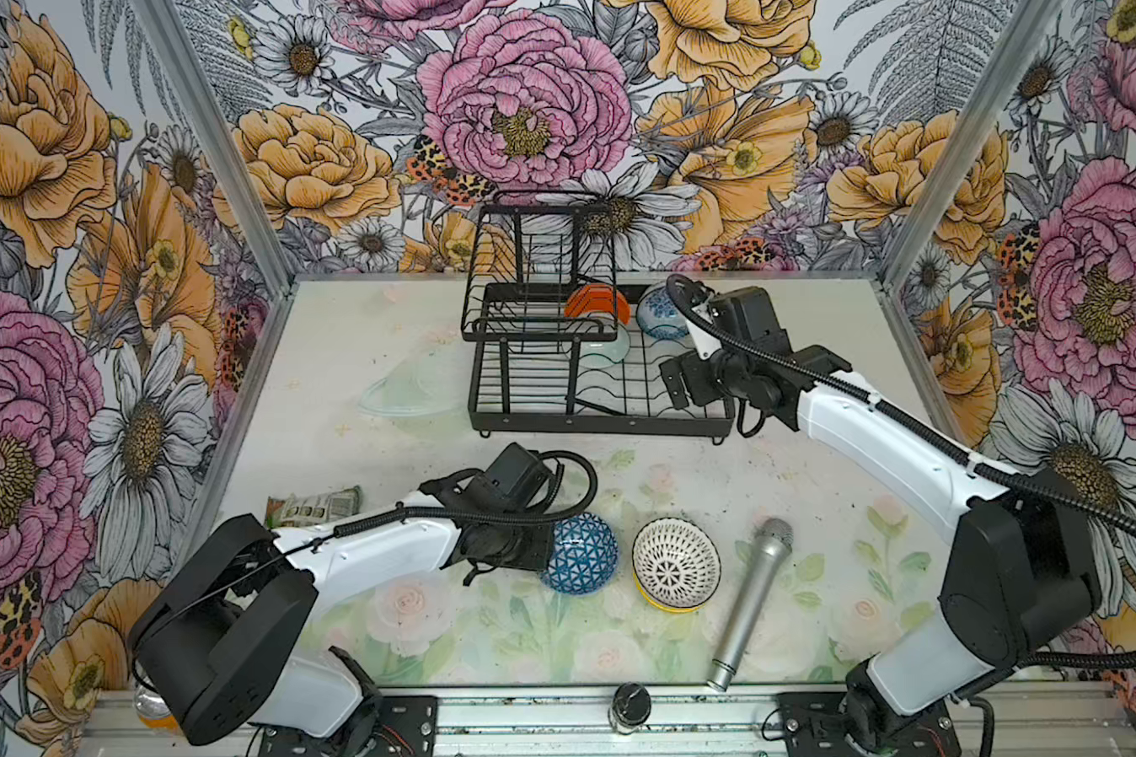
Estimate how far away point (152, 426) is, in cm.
88.2
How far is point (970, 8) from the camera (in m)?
0.900
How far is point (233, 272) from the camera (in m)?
1.111
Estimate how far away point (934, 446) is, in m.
0.514
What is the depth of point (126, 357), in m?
0.830
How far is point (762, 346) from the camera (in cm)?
68.4
